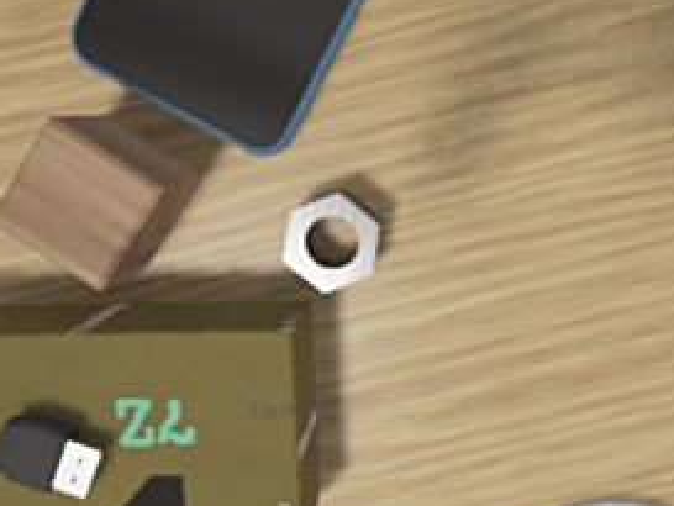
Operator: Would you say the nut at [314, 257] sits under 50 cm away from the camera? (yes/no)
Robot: Yes.
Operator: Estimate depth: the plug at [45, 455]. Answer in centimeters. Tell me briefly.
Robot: 19.9 cm from the camera.
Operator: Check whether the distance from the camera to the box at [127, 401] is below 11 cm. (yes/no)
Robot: No.
